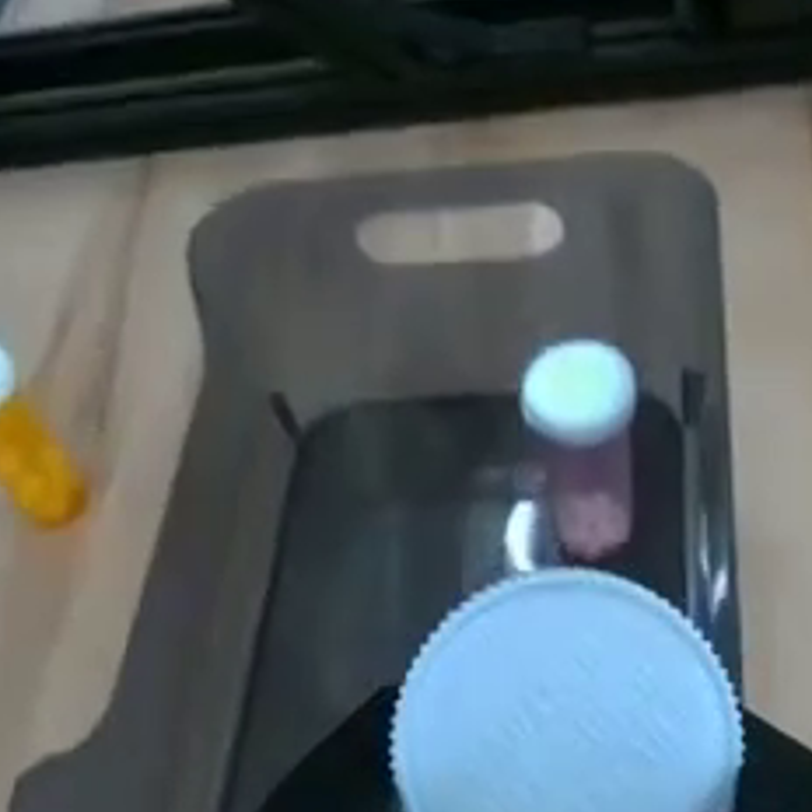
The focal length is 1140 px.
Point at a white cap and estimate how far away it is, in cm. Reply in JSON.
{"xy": [582, 376], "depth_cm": 27.3}
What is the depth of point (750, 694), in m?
0.292
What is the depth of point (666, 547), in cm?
31.4
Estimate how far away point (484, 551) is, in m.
0.330
